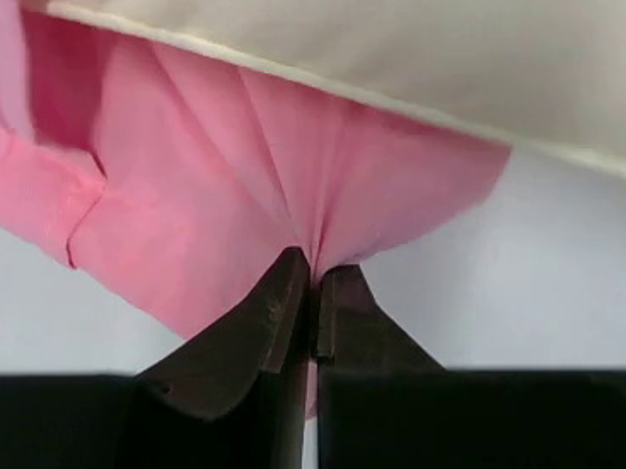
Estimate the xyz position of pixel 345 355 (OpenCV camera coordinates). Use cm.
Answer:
(0.4, 1.6, 8.8)

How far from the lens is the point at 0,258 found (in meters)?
0.29

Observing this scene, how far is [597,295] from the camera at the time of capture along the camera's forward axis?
0.26 meters

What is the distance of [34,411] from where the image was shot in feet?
0.11

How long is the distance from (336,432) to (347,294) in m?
0.07

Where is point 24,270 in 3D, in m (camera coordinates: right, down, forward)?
(-0.125, 0.015, 0.296)

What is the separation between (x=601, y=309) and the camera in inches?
10.20

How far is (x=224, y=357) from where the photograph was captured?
88 mm

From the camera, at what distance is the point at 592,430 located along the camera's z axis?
1.29 inches

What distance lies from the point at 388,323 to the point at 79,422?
70 mm

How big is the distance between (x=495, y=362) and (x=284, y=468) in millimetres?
200

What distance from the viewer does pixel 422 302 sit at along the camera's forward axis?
27.1cm

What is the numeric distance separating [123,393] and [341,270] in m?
0.09

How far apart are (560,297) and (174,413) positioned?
24.1 centimetres

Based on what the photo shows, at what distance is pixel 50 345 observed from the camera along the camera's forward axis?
315 millimetres

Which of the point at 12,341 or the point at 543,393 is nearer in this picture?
the point at 543,393

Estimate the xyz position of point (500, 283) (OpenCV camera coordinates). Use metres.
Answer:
(0.074, 0.019, 0.261)

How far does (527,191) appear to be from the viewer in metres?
0.24

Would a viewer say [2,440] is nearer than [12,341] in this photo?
Yes

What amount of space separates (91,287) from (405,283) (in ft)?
0.44
